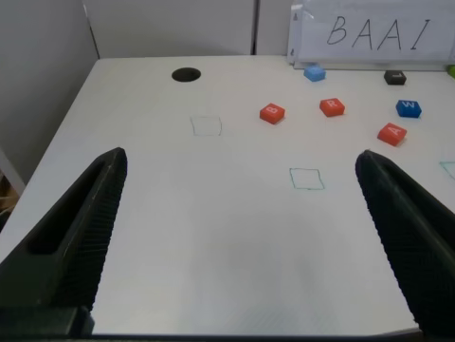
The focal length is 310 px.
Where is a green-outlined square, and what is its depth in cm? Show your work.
Pixel: (306, 179)
Opposite edges: (291, 179), (320, 179)
Apparent size = 320 − 291 = 29 px
Real size ≈ 4.0 cm
Depth = focal length × real size ÷ apparent size = 310 × 4.0 ÷ 29 = 42.8 cm
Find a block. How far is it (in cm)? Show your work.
Pixel: (392, 133)
Opposite edges: (382, 129), (402, 139)
Apparent size = √((402 − 382)² + (139 − 129)²) = 22 px
Real size ≈ 3.2 cm
Depth = focal length × real size ÷ apparent size = 310 × 3.2 ÷ 22 = 45.1 cm
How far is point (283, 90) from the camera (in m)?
0.57
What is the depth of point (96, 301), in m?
0.30
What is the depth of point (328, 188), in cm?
40.4
